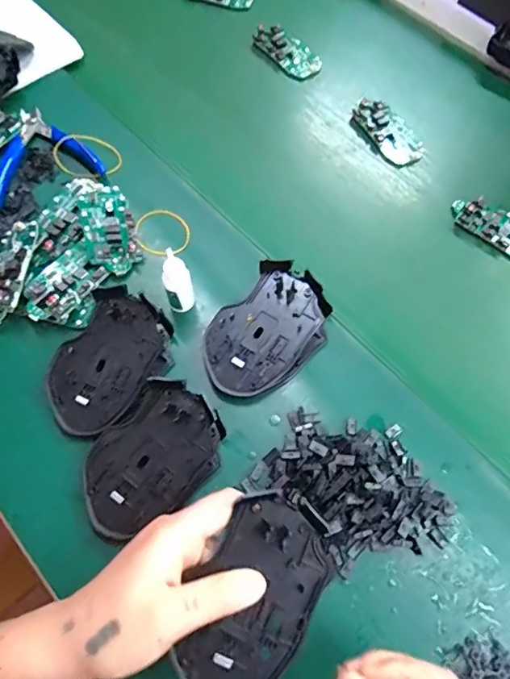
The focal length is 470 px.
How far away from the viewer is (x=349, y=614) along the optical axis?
12.78 inches

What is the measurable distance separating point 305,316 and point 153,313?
0.407 feet

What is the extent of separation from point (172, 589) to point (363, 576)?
5.88 inches

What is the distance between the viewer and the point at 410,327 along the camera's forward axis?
0.49m

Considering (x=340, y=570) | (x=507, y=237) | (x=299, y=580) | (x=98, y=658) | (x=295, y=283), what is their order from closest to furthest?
(x=98, y=658) → (x=299, y=580) → (x=340, y=570) → (x=295, y=283) → (x=507, y=237)

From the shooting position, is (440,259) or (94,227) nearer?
(94,227)

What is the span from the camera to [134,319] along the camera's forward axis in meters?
0.38

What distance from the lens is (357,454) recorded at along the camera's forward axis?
0.35 meters

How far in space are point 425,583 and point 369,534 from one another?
0.168ft

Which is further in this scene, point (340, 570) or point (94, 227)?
point (94, 227)

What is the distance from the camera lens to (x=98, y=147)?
0.48 metres

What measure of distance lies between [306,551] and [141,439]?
14.6 centimetres

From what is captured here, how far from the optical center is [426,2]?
2.033ft

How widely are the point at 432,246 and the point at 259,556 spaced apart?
35.1 cm

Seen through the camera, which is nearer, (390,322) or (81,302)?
(81,302)

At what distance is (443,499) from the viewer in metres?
0.35

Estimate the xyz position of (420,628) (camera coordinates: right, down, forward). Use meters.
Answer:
(0.113, 0.198, 0.322)

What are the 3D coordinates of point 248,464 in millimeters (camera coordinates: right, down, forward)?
(-5, 95, 359)

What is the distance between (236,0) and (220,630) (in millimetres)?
691

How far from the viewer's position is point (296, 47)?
569 mm

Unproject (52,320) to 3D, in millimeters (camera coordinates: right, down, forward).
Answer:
(-171, -16, 399)

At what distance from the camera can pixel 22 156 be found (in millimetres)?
475

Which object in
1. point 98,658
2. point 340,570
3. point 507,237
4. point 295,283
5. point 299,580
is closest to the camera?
point 98,658
